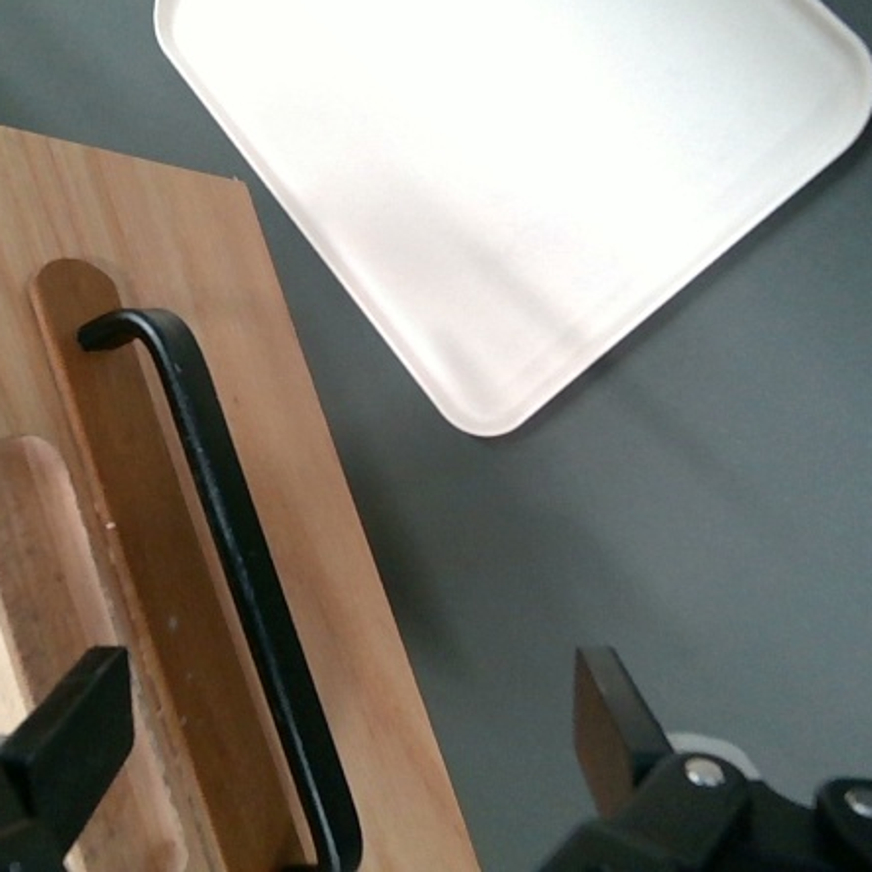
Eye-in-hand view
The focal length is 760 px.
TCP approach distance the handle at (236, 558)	2.3cm
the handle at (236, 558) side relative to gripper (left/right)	left
